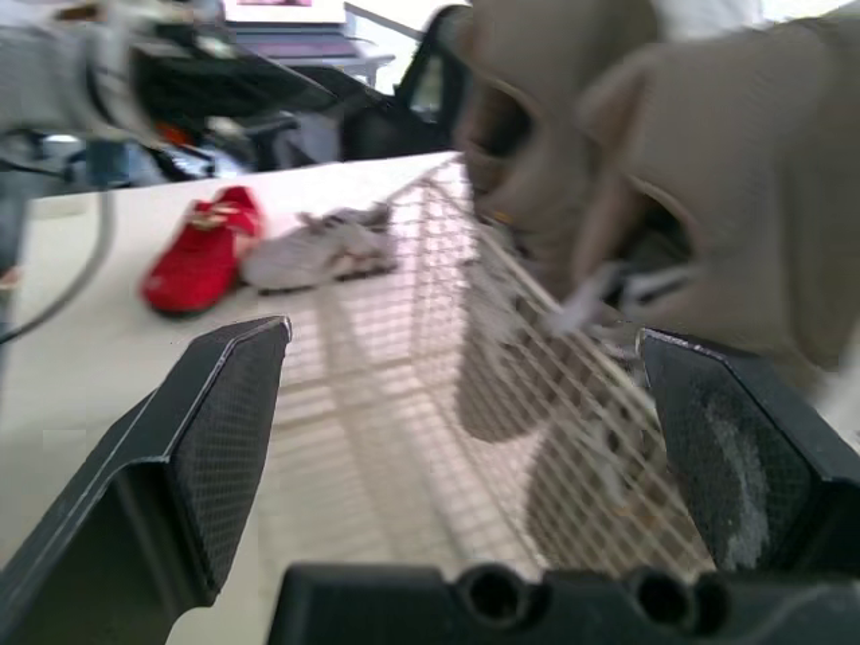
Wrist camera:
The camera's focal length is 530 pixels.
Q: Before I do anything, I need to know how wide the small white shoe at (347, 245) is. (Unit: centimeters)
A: I'd say 6.6 centimeters.
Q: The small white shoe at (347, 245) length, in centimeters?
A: close to 14.5 centimeters
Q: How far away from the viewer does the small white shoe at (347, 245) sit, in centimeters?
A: That's 50.7 centimeters.
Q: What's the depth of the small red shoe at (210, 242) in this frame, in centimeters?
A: Close to 49.7 centimeters.
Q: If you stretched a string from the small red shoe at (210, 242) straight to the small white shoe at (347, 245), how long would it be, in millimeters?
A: That's roughly 129 millimeters.
